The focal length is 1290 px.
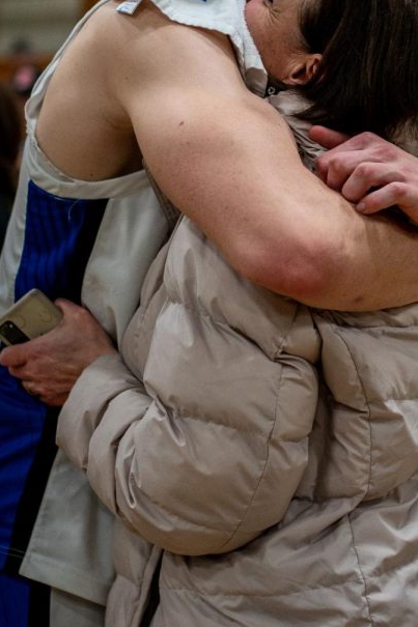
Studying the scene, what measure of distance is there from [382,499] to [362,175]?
1.12 feet

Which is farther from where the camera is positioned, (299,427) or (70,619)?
(70,619)

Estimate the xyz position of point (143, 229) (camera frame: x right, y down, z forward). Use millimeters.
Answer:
(-75, -97, 1494)

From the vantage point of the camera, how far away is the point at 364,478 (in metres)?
1.31

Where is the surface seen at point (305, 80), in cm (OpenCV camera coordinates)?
(10, -25, 137)

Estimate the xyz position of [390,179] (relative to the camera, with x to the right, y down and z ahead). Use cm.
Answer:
(19, -14, 132)

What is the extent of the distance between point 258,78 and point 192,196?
0.17 m

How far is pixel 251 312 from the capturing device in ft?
4.19

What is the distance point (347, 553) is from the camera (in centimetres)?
130

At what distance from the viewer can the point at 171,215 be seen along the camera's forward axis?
1.49 meters

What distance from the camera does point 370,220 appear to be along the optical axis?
1.34 m

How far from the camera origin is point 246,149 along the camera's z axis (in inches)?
49.6

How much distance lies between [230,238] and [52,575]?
497 mm

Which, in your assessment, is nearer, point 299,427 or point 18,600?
point 299,427

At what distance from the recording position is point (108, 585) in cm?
151

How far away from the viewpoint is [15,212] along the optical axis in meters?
1.57

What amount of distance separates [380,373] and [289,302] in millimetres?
121

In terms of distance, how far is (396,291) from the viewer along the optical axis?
1343 mm

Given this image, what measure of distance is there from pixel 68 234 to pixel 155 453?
1.12 feet

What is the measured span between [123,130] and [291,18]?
0.73ft

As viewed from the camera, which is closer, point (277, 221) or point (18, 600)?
point (277, 221)
